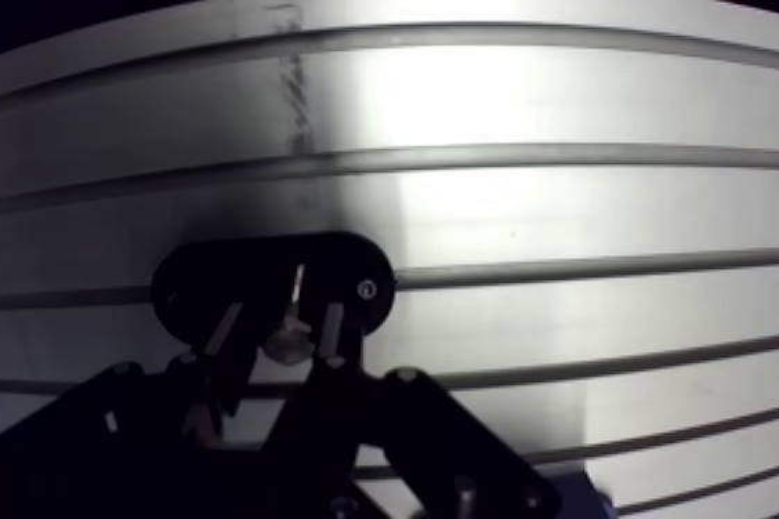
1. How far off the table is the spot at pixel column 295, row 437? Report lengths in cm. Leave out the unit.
12.5
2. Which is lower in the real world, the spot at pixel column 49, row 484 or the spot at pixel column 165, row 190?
spot at pixel column 165, row 190
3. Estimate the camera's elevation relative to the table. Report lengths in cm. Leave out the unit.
21.0
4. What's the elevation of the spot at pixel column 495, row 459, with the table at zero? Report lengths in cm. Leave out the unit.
12.6
